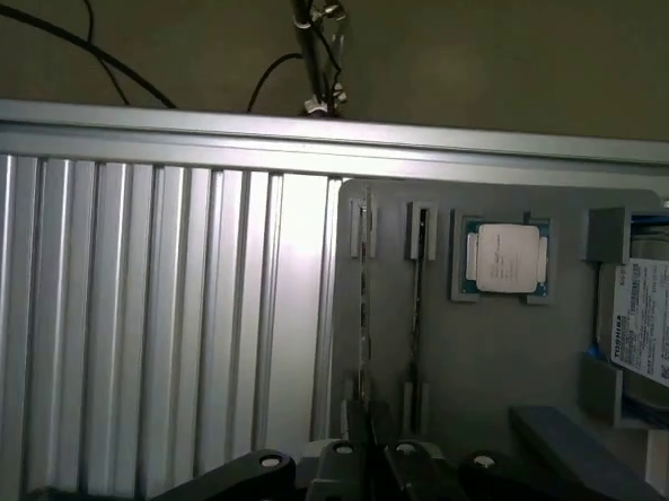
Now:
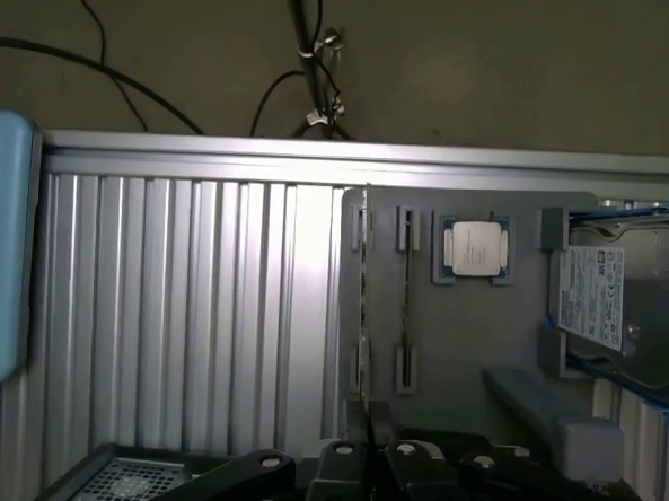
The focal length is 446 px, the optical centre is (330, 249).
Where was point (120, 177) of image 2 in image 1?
[64, 160]
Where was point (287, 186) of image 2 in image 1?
[271, 175]
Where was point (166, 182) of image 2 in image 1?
[121, 166]
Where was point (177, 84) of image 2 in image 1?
[169, 67]
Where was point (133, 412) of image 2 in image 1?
[77, 449]
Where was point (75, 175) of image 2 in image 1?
[8, 156]
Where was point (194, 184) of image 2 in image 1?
[156, 170]
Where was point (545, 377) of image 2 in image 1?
[588, 420]
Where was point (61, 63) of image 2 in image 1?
[46, 42]
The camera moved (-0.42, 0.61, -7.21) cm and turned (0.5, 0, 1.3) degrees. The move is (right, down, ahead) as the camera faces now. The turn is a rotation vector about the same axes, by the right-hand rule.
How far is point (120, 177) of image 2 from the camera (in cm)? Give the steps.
In image 1: (64, 160)
Lens distortion: small
Corrected for the turn = (64, 160) rotated by (-0.5, 0, -1.3) degrees = (63, 170)
Shift in x = 63 - 120 = -57 px
Pixels from centre = 63 - 330 = -267 px
Depth = (focal length · move right - pixels from centre · move ahead) / shift = (446 · (-0.42) - (-267) · (-7.21)) / (-57) = (-187.32 - 1925.07) / (-57) = -2112.39 / (-57) = 37.1 cm
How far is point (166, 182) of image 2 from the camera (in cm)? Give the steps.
In image 1: (121, 166)
Lens distortion: small
Corrected for the turn = (121, 166) rotated by (-0.5, 0, -1.3) degrees = (120, 175)
Shift in x = 120 - 166 = -46 px
Pixels from centre = 120 - 330 = -210 px
Depth = (focal length · move right - pixels from centre · move ahead) / shift = (446 · (-0.42) - (-210) · (-7.21)) / (-46) = (-187.32 - 1514.1) / (-46) = -1701.42 / (-46) = 37.0 cm
